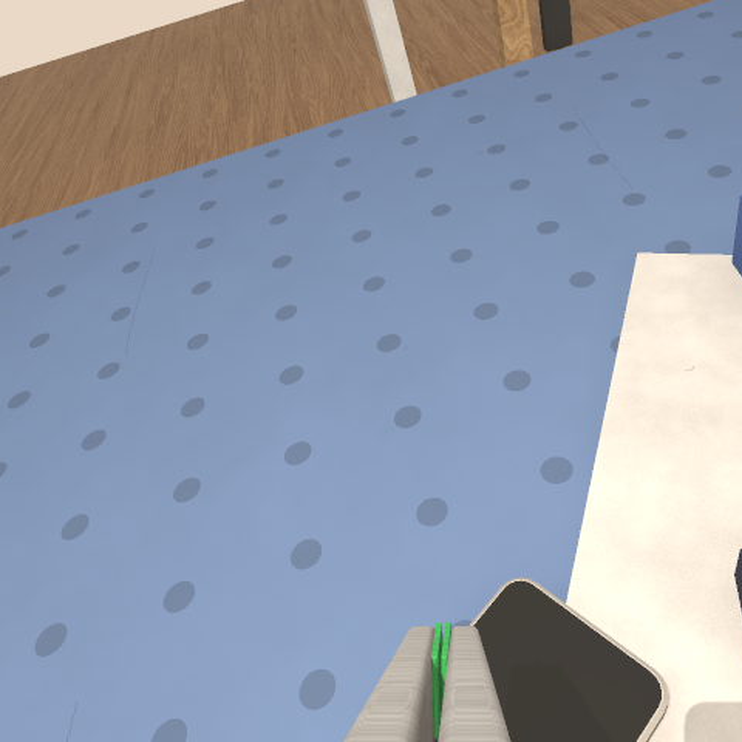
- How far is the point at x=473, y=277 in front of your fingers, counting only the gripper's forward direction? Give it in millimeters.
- Roughly 261 millimeters ahead of the tips.
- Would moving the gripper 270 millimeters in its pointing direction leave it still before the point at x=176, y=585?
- No
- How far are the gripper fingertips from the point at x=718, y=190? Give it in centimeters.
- The gap is 35.3 centimeters.
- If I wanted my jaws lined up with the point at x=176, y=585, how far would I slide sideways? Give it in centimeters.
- Roughly 12.8 centimeters to the left for the point at x=176, y=585.
